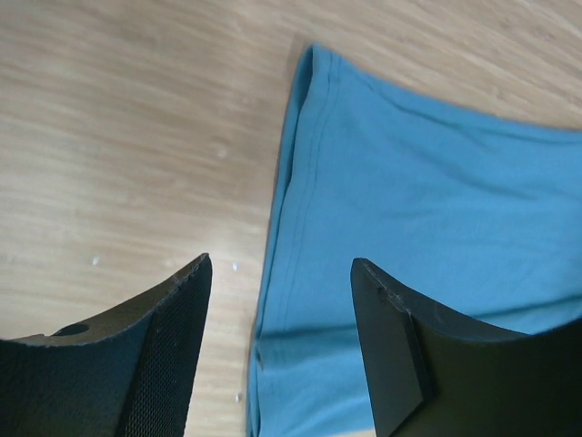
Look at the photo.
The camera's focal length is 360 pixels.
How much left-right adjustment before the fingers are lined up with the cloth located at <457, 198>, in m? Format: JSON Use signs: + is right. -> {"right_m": 0.123}
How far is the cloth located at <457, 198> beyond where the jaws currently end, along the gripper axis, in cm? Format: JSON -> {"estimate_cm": 9.3}
